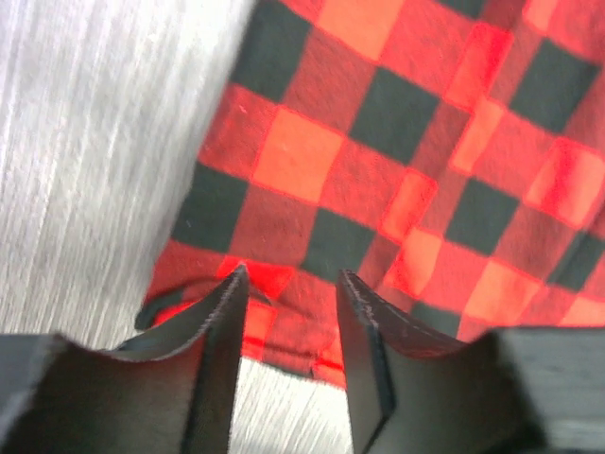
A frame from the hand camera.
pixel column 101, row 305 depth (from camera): 21.8 centimetres
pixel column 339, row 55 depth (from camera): 18.2 centimetres
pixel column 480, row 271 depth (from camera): 23.8 centimetres
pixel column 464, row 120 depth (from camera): 20.2 centimetres
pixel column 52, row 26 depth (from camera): 17.4 centimetres
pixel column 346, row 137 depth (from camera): 19.6 centimetres
